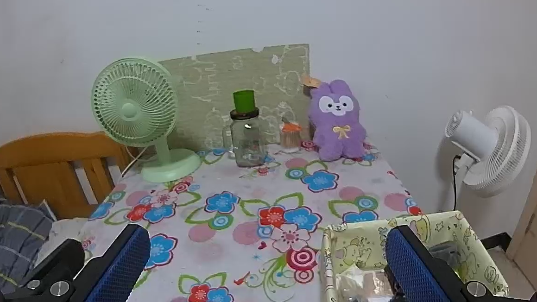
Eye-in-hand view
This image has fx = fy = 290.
Question: In the picture, if the small cup at 290,138 slid a little to the left, would the sideways gap between the small cup at 290,138 and the green desk fan at 137,125 widen?
Answer: No.

Question: Would it be wrong to say the green desk fan at 137,125 is in the left half of the picture?
Answer: No.

